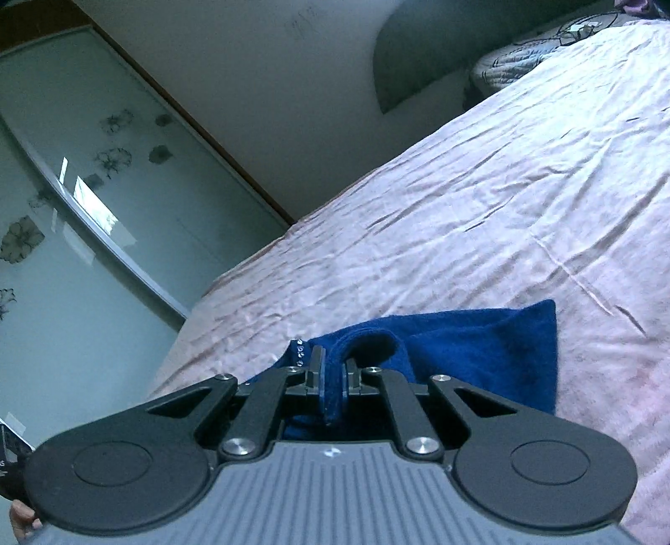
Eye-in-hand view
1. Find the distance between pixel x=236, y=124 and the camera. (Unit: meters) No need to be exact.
Roughly 1.36 m.
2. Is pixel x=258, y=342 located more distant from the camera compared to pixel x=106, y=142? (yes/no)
No.
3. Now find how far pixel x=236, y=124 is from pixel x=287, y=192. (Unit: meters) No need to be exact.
Roughly 0.45 m.
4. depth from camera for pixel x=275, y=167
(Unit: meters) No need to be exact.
Roughly 1.49 m.
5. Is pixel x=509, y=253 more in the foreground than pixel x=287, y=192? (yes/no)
Yes.
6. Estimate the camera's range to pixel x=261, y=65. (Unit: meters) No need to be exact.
Roughly 1.14 m.
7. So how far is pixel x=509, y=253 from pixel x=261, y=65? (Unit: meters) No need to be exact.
Roughly 1.44 m.
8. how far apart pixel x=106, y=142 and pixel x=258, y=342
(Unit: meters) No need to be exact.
Roughly 1.27 m.
